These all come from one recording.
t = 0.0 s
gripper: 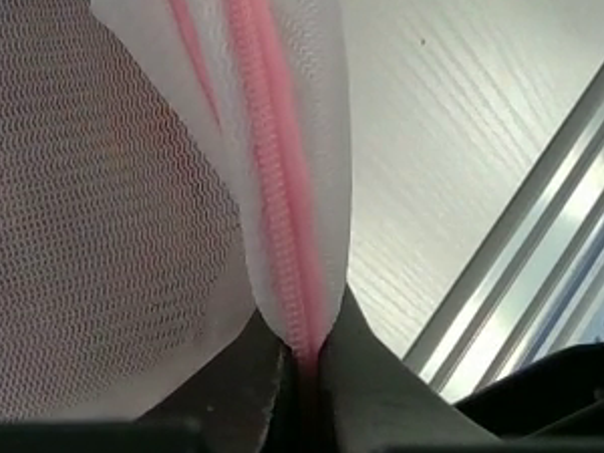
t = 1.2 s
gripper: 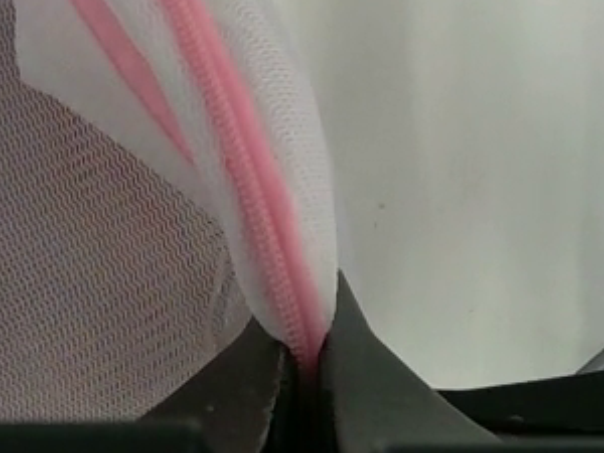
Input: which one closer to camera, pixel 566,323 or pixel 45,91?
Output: Pixel 45,91.
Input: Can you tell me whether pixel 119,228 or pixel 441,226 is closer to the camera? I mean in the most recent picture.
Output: Pixel 119,228.
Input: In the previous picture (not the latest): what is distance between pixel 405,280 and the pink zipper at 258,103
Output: 22.0 cm.
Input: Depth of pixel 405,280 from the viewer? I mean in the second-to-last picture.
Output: 31.9 cm.
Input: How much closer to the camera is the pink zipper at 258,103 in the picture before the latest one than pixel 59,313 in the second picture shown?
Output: 6.2 cm.
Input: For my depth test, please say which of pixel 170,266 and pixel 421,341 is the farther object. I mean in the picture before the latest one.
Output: Pixel 421,341.
